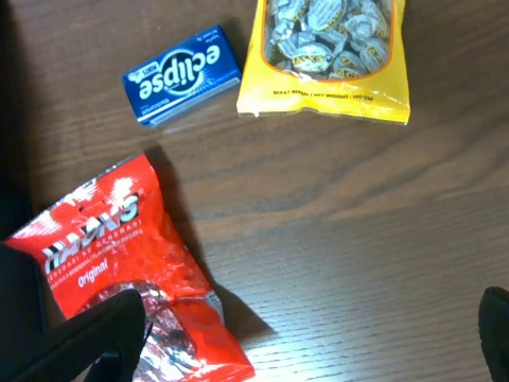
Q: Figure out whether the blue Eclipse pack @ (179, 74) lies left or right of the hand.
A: Should be left.
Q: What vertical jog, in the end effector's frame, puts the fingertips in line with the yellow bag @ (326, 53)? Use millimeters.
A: You'd move 59 millimeters up.
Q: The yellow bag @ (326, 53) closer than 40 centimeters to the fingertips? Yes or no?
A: yes
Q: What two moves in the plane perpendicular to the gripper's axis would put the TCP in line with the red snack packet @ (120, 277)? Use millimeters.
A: Go 119 millimeters left and 70 millimeters down.
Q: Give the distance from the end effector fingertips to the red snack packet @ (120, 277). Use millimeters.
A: 172 millimeters away.
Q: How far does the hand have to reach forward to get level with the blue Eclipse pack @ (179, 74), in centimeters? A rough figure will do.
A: 16 centimeters or so.
